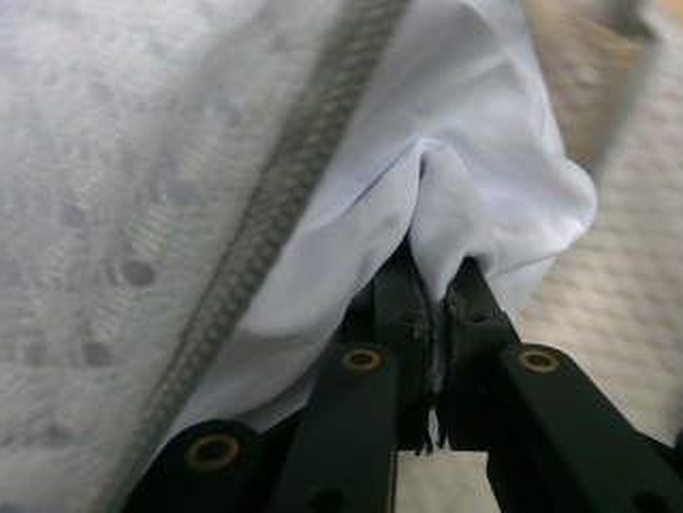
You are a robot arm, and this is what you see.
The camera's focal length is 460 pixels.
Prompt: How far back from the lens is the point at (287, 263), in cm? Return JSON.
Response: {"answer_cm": 10.2}

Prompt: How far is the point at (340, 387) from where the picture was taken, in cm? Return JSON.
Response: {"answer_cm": 6.4}

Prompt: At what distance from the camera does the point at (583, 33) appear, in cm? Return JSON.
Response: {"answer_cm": 15.9}

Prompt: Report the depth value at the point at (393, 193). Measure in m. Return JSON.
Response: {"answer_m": 0.112}

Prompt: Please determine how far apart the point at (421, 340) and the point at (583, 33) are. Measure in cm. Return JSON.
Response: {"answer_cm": 14.5}

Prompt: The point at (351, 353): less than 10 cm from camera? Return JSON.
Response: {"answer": true}

